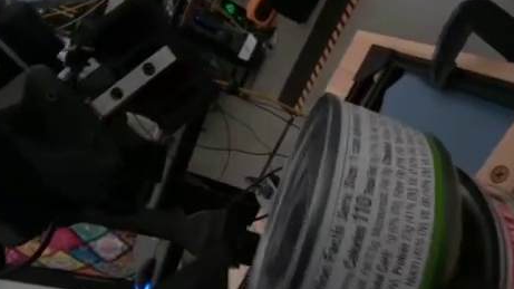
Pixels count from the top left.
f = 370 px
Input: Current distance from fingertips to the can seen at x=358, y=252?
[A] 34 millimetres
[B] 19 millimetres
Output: A
